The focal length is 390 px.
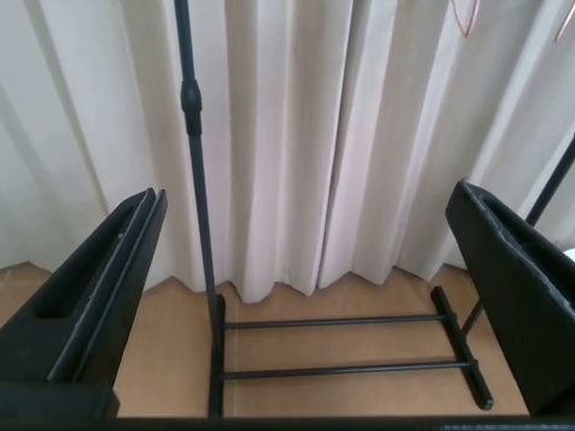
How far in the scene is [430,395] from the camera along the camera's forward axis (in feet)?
3.67

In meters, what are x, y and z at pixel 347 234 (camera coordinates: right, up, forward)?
(0.191, -0.058, 1.248)

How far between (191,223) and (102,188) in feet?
0.84

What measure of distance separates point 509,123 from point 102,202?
1.16m

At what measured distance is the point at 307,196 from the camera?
3.580 ft

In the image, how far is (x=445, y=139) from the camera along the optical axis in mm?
1062

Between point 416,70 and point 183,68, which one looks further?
point 416,70

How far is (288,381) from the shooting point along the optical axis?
1.13m

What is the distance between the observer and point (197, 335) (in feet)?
4.02

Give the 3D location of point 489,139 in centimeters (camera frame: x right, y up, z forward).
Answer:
(51.4, 19.4, 100.5)

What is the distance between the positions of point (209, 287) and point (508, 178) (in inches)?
36.09

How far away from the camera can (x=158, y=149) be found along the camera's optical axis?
0.98 m

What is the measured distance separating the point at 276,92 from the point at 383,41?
26.0cm

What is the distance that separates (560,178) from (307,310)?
80.9 cm

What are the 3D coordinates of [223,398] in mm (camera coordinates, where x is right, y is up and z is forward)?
(-179, -508, 1080)

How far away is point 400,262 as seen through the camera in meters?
1.41

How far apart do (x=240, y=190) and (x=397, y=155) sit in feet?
1.41

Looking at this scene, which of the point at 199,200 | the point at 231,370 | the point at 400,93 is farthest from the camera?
the point at 231,370

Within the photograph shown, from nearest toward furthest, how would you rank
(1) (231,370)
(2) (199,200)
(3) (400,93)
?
(2) (199,200) → (3) (400,93) → (1) (231,370)

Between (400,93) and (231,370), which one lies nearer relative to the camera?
(400,93)

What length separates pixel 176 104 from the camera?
889mm

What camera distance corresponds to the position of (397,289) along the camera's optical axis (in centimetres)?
140.5

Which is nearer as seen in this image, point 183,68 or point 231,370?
point 183,68
